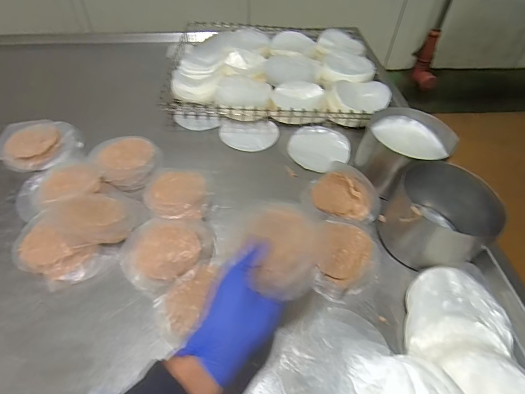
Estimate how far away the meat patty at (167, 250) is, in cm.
48.9
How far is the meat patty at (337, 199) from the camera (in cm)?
56.9
